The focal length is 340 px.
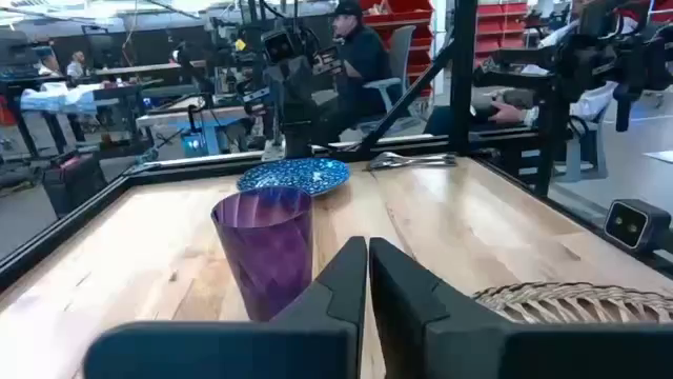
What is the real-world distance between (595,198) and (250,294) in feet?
7.877

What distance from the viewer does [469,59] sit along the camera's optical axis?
687 mm

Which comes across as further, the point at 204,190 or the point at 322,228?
the point at 204,190

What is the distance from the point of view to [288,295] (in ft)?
0.973

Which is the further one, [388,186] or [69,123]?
[69,123]

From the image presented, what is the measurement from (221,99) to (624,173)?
9.147ft

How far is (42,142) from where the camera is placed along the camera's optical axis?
3.670m

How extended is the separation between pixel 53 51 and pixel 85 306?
4.473m

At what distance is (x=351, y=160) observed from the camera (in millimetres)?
769

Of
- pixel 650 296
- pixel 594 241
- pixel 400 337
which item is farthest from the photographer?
pixel 594 241

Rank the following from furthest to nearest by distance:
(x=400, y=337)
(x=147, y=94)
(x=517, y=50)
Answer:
1. (x=147, y=94)
2. (x=517, y=50)
3. (x=400, y=337)

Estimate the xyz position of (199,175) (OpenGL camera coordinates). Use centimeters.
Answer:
(-30.6, 3.8, -74.6)

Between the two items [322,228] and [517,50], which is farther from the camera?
[517,50]

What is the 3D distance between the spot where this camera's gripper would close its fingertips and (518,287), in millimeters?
292

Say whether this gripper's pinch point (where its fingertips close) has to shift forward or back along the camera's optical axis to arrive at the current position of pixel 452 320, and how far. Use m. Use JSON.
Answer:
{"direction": "back", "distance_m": 0.052}

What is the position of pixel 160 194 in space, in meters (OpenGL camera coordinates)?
(-0.350, -0.004, -0.665)

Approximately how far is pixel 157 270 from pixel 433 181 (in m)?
0.456

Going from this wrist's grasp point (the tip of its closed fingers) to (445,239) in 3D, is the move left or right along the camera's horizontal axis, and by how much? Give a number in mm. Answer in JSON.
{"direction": "right", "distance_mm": 125}

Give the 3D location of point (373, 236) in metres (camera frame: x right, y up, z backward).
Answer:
(0.047, -0.059, -0.456)

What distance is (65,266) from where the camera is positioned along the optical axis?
0.443 metres

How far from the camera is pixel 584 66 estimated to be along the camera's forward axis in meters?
0.688

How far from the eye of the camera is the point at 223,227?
10.57 inches

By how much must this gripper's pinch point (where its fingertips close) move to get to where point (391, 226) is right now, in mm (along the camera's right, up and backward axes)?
(63, -29, -364)

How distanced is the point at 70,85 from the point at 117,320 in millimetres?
4157

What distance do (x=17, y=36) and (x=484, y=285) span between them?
4871mm

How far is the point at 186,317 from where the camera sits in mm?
337

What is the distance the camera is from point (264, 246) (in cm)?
27.1
